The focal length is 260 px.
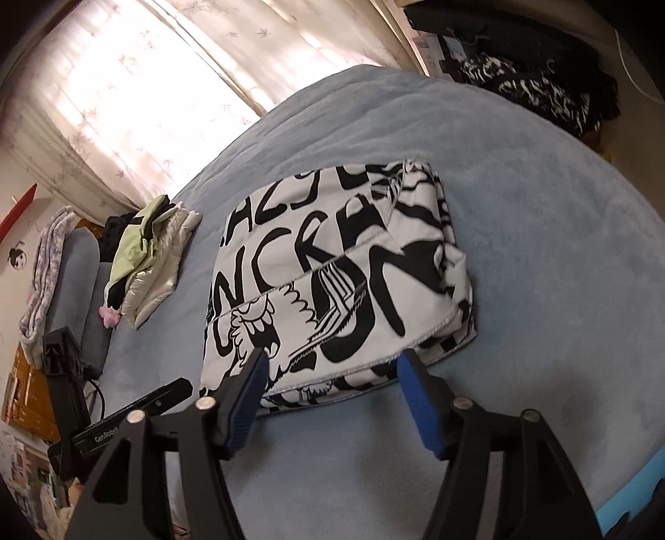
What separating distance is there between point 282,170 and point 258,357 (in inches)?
20.26

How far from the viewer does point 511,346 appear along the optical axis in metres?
0.15

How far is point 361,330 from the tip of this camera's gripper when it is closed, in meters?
0.06

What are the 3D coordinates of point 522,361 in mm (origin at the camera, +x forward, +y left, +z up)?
(140, -135, -54)

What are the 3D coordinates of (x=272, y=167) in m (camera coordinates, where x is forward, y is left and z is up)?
(0.566, 0.151, 0.291)

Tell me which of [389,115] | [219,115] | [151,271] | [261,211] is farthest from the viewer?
[219,115]

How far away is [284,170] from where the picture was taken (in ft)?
1.69

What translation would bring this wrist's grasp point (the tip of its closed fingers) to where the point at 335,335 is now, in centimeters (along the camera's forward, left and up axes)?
(7.1, 0.0, -0.3)

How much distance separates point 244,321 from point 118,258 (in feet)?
2.15

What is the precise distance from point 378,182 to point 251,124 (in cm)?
121.9

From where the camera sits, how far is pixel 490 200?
218 mm

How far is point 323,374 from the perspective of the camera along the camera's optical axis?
7.16 inches

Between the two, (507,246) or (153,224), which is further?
(153,224)

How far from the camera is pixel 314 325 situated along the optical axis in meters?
0.22

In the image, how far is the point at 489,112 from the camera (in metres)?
0.28

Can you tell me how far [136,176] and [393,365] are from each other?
1723 mm

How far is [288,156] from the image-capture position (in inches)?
21.90

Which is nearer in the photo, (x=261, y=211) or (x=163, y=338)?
(x=261, y=211)

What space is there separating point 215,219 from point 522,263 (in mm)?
664

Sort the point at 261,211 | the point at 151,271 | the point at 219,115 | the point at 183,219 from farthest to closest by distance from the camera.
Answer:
the point at 219,115 > the point at 183,219 > the point at 151,271 > the point at 261,211

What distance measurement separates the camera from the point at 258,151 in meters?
0.70

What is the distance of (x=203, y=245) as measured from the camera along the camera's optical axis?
56.1 cm

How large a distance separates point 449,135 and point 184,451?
0.43m

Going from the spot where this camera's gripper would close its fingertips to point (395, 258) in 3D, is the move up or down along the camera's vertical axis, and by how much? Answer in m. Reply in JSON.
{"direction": "up", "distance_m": 0.057}

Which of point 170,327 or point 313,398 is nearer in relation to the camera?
point 313,398

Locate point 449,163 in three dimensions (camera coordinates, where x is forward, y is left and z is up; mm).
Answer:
(273, -147, 156)

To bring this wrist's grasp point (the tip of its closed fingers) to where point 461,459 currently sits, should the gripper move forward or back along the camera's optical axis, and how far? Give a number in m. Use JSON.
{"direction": "back", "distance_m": 0.082}
